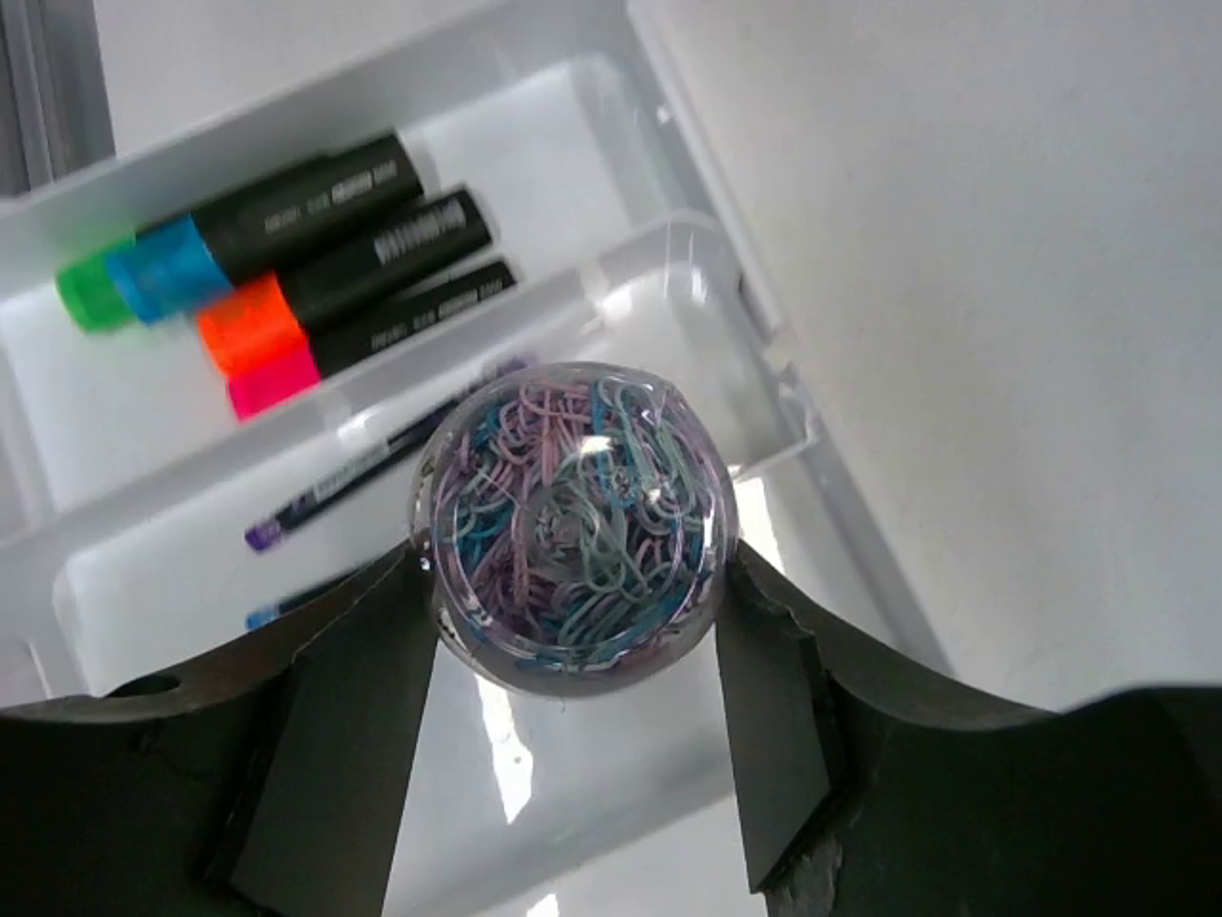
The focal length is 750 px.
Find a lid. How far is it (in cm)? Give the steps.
Position in the image: (575, 497)
Edge pixels: (538, 368), (616, 685)
Size in pixels = sqrt((616 - 538)^2 + (685 - 368)^2) = 326 px
Physical size: about 6.0 cm
Depth = focal length * physical size / size in pixels = 750 * 6.0 / 326 = 13.8 cm
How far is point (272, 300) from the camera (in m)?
0.25
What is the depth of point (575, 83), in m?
0.27
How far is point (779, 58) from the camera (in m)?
0.27
